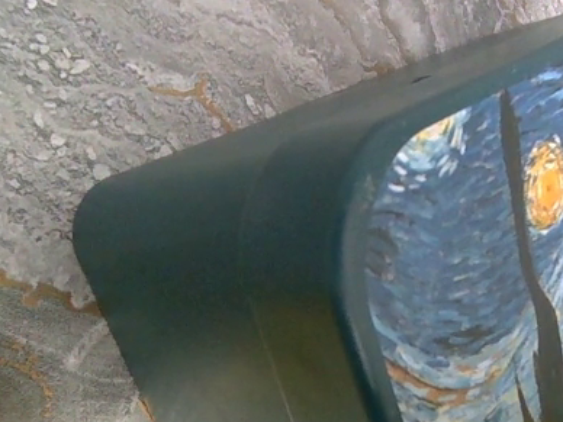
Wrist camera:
Pixel (10, 345) — depth?
A) 10.2 cm
B) 20.9 cm
-> A) 10.2 cm
Between pixel (42, 337) and pixel (407, 305), which is nearer the lens?
A) pixel (42, 337)
B) pixel (407, 305)
-> B) pixel (407, 305)
What distance separates pixel (466, 206) from the camera?
A) 60.6 cm
B) 13.5 cm
C) 6.4 cm
D) 28.6 cm
-> C) 6.4 cm
what depth is pixel (315, 266) at
A) 5.5 cm
B) 3.8 cm
-> A) 5.5 cm
What's the distance from my viewpoint to pixel (556, 253)?
A) 7.8 cm
B) 11.9 cm
-> A) 7.8 cm
How far into the scene is pixel (22, 258), counting from the camera?
A) 5.3 cm
B) 20.2 cm
C) 39.3 cm
D) 10.3 cm
-> D) 10.3 cm
Give an estimate of the distance between pixel (556, 253) and pixel (315, 266).
A) 2.8 cm
B) 4.3 cm
-> B) 4.3 cm
